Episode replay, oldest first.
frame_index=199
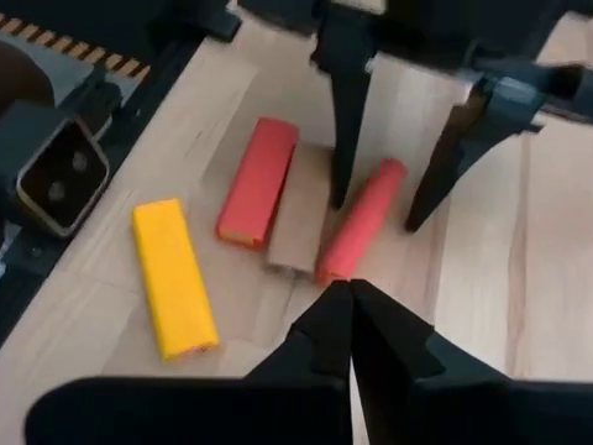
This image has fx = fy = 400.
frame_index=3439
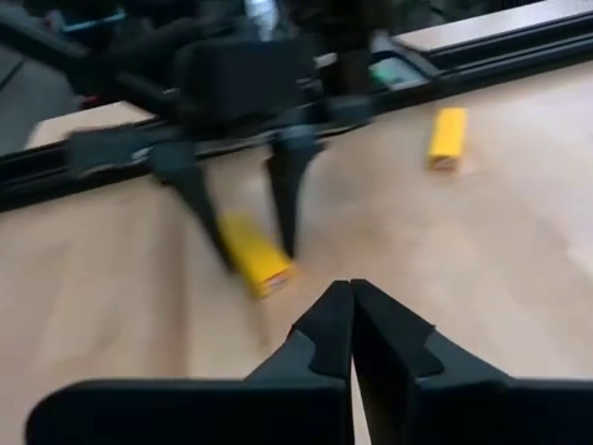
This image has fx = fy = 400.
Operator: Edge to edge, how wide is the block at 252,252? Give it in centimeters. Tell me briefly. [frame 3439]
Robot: Side to side, the width of the block at 252,252 is about 2.7 centimeters.
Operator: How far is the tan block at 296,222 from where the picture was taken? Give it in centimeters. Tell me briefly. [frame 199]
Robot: The range from the camera to the tan block at 296,222 is 20.1 centimeters.
